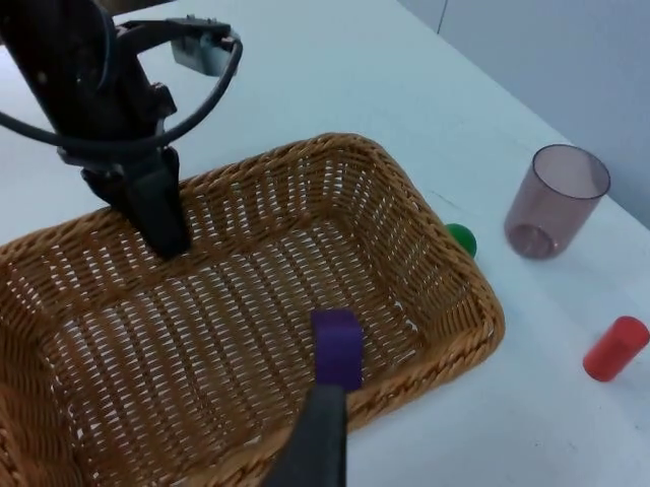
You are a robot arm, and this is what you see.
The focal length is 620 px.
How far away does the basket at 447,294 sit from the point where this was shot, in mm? That's 464 millimetres.
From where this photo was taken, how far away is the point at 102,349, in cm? 49.0 centimetres.
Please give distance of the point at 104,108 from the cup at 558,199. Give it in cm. My estimate is 38.8 centimetres.
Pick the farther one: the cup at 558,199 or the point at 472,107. My answer is the point at 472,107.
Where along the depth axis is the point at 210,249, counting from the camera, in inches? It's roughly 21.1 inches from the lens.
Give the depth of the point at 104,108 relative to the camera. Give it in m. It's roughly 0.348 metres from the lens.
